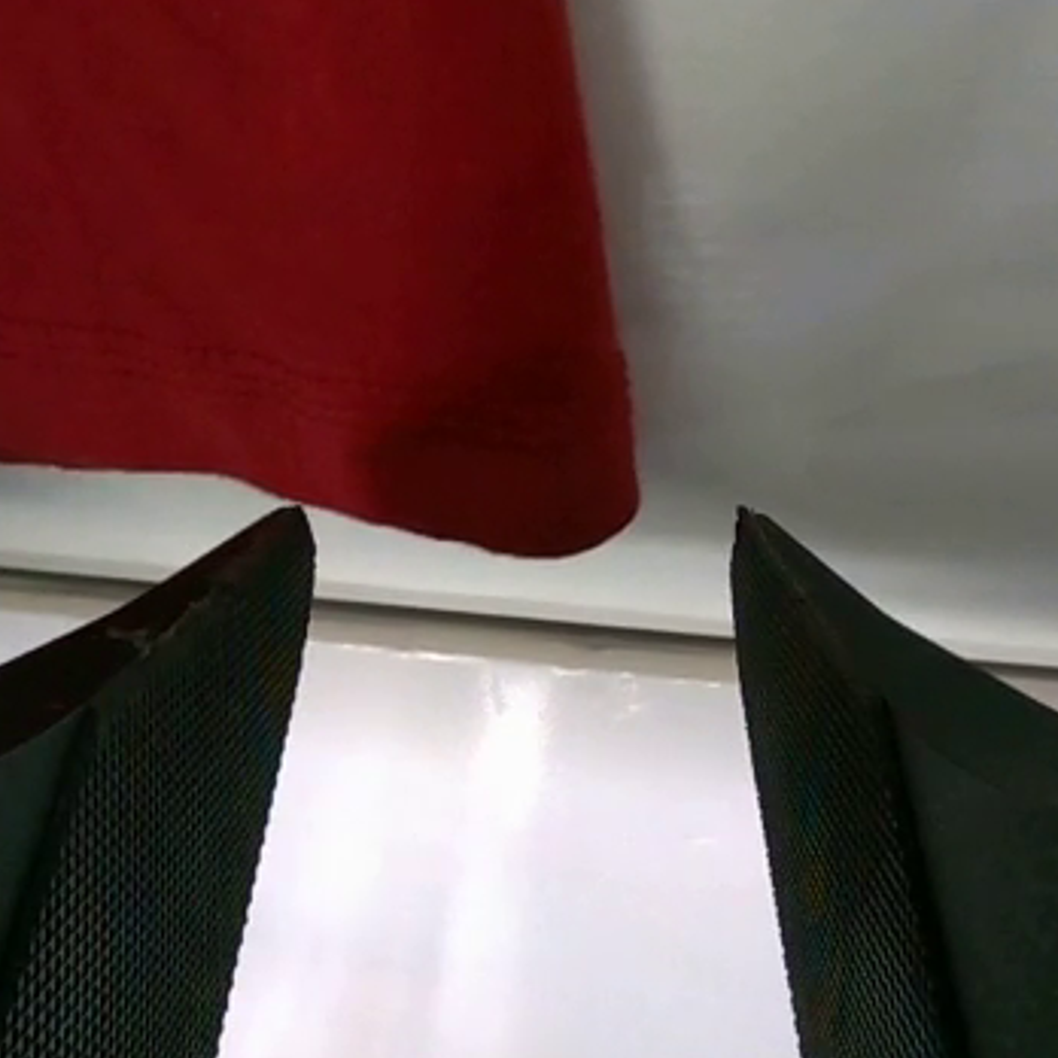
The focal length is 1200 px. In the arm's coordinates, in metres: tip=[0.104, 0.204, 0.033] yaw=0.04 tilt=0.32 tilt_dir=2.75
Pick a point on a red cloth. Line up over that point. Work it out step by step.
Red cloth: at (68, 59)
Where the gripper would land: (540, 489)
Error right in the picture ~ -0.057 m
Error up in the picture ~ 0.050 m
Picture right, in the arm's axes = (cos(yaw), sin(yaw)) = (cos(0.04), sin(0.04)) = (0.999, 0.040)
Picture up, in the arm's axes = (-sin(yaw), cos(yaw)) = (-0.040, 0.999)
Move = error right * picture right + error up * picture up = -0.057 * (0.999, 0.040) + 0.050 * (-0.040, 0.999) = (-0.059, 0.048) m
Target = tip + move = (0.104, 0.204) + (-0.059, 0.048) = (0.045, 0.252) m
Length of the move = sqrt((-0.059)**2 + 0.048**2) = 0.076 m
Lined up before the move (within 0.02 m)? 0.076 >= 0.02, so no
